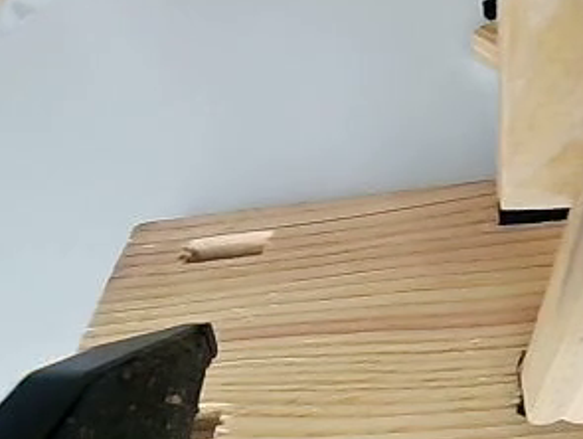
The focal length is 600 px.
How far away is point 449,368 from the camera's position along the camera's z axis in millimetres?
181

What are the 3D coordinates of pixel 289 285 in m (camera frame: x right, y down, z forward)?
(-0.001, 0.026, 0.233)

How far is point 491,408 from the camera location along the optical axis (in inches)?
6.51

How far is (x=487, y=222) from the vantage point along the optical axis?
0.227m

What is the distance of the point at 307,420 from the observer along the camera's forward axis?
0.183 m

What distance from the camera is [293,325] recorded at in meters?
0.217

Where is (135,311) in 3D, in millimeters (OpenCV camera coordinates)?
(-56, 35, 231)

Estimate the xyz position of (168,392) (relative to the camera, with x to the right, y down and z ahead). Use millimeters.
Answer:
(-18, 25, 89)

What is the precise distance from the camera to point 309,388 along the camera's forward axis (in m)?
0.192

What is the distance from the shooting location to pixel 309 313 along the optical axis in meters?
0.219

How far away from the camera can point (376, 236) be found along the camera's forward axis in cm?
23.9

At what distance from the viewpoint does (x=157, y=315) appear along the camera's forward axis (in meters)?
0.226
